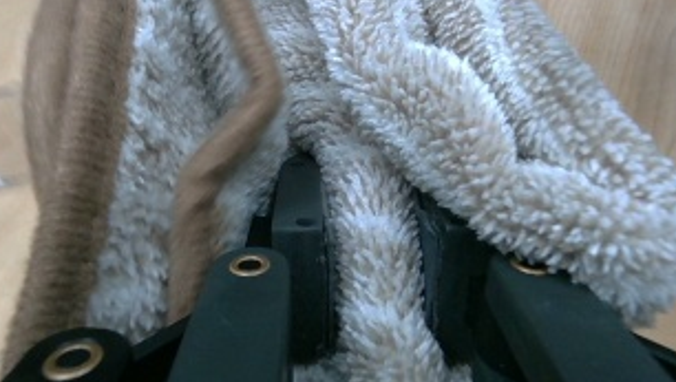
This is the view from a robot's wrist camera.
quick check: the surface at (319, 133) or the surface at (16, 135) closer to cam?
surface at (319, 133)
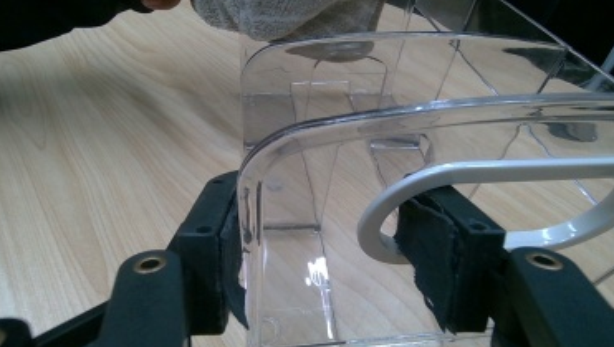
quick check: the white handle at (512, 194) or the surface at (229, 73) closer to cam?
white handle at (512, 194)
